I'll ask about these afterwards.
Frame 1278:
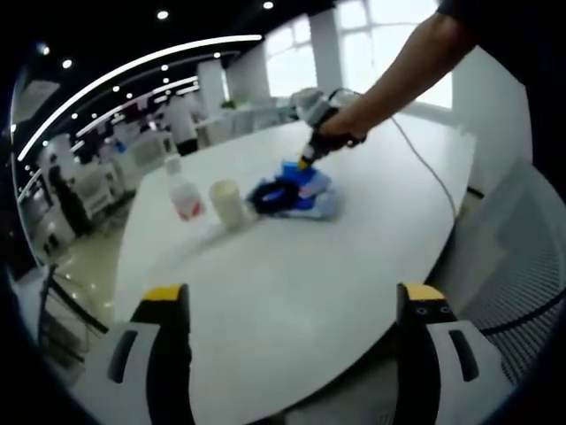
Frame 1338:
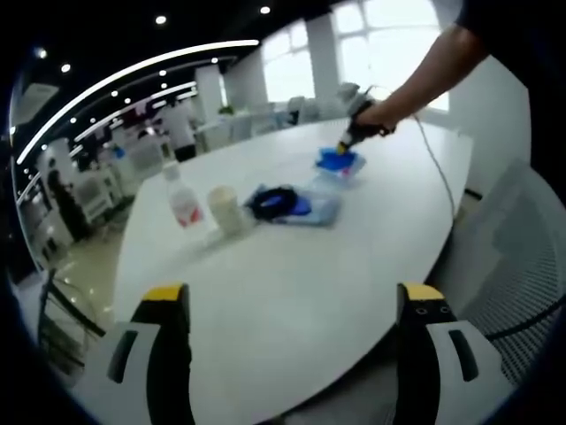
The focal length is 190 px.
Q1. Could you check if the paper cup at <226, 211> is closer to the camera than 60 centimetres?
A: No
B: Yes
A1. B

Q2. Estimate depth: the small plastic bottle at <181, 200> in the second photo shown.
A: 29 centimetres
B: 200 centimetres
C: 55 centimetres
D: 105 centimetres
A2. A

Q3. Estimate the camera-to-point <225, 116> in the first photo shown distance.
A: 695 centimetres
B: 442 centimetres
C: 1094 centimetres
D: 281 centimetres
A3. D

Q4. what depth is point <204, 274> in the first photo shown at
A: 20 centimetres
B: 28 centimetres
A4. B

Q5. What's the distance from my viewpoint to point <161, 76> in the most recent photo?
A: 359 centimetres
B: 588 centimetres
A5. A

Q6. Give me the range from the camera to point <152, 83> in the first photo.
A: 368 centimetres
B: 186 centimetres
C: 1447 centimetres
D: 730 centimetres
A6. A

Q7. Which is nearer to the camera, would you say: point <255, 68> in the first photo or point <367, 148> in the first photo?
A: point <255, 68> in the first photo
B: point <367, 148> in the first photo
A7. B

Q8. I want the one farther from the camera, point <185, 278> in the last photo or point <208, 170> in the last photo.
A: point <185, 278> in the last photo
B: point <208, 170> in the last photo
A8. B

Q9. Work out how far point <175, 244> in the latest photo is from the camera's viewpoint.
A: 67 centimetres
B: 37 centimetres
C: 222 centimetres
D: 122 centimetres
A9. B

